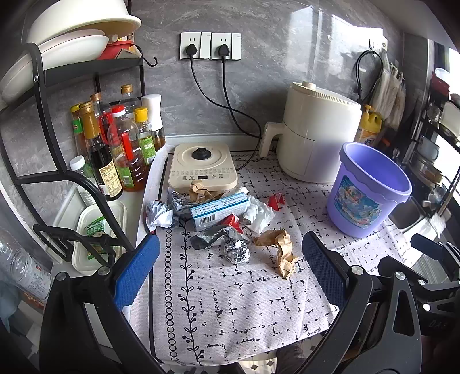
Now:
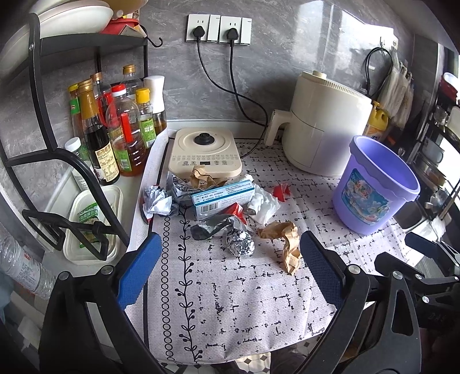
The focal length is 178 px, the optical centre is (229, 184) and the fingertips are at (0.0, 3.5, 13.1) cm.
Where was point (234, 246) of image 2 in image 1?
[231, 254]
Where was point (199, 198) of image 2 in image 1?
[197, 211]
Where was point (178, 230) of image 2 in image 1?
[179, 241]
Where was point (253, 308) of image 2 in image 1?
[251, 310]
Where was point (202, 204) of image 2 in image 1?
[201, 216]
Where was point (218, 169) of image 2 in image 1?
[215, 183]
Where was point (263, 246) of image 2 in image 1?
[258, 253]
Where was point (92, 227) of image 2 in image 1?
[100, 240]
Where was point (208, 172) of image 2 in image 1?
[205, 186]
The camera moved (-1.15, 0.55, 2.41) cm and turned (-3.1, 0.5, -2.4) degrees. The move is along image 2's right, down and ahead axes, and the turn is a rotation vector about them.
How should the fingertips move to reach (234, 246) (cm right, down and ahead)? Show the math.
Same point in image 1: (231, 254)
Lens distortion: small
With the camera's turn undone = (231, 254) rotated by (3.1, -0.5, 2.4) degrees = (227, 243)
Parallax in x = 227 − 234 = -7 px, too small to triangulate
Estimated depth ≈ 25.8 cm
Right of the camera ≈ 0.8 cm
Down from the camera ≈ 9.4 cm
From the fingertips = (right, down, depth) − fingertips = (0.8, 9.4, 25.8) − (0.0, 3.5, 13.1) = (0.8, 5.9, 12.7) cm
Would the fingertips close on that exact spot? no
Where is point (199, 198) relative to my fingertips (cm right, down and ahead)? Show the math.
Same point in image 1: (197, 211)
Lens distortion: small
With the camera's turn undone = (197, 211) rotated by (3.1, -0.5, 2.4) degrees = (195, 200)
Parallax in x = 195 − 199 = -4 px, too small to triangulate
Estimated depth ≈ 27.6 cm
Right of the camera ≈ -4.8 cm
Down from the camera ≈ 2.1 cm
From the fingertips = (right, down, depth) − fingertips = (-4.8, 2.1, 27.6) − (0.0, 3.5, 13.1) = (-4.8, -1.4, 14.5) cm
Would the fingertips close on that exact spot? no
